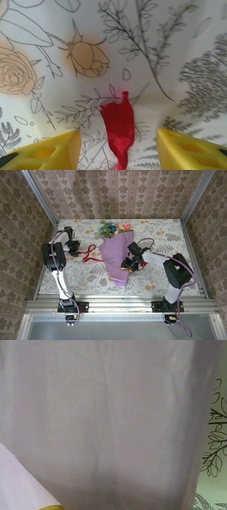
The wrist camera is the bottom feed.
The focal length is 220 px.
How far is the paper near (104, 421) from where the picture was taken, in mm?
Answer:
97 mm
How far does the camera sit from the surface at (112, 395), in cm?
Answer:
9.1 cm
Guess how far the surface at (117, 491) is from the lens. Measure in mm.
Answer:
95 mm
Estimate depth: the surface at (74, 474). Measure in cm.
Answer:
10.9 cm
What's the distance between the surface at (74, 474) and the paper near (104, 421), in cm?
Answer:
3.3 cm
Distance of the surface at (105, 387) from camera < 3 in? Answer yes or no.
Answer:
no
